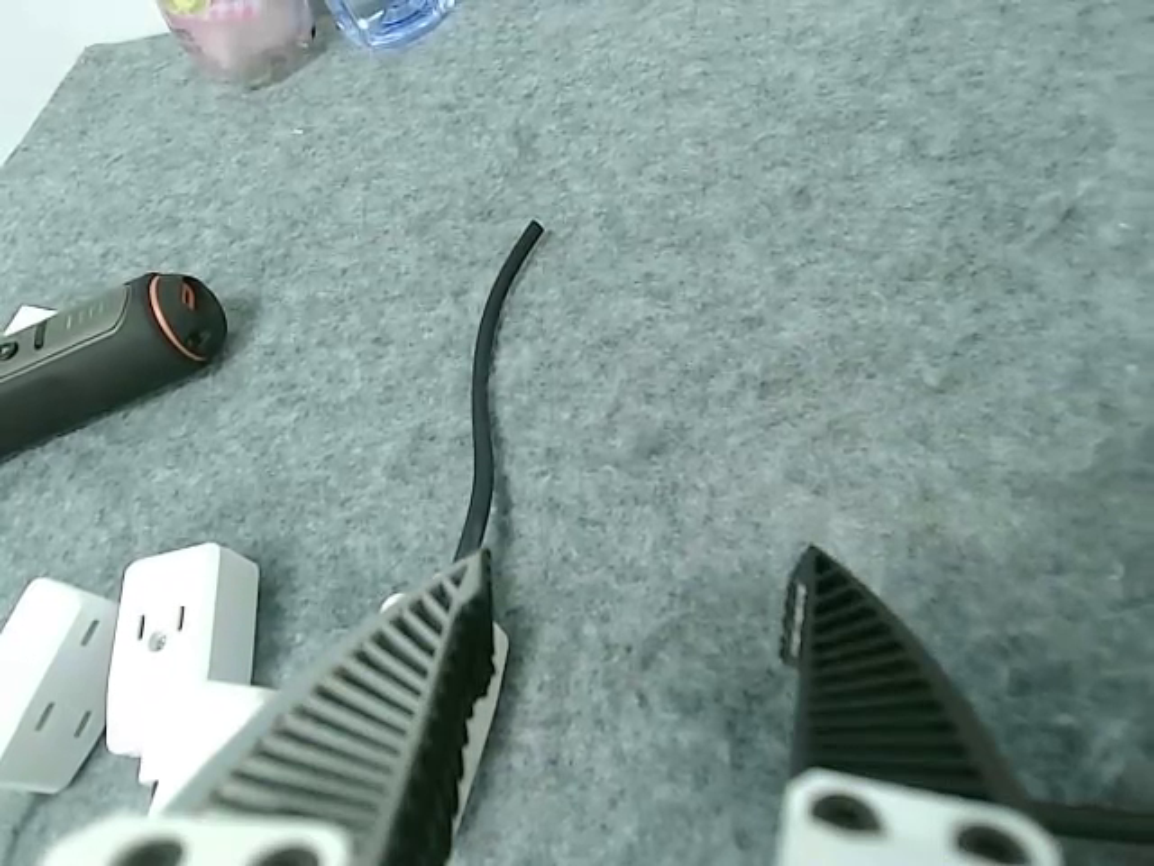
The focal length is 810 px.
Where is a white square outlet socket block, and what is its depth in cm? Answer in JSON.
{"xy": [58, 632], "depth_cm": 20.7}
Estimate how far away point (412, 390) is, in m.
0.253
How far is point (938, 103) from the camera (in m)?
0.248
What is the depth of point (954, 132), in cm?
23.9
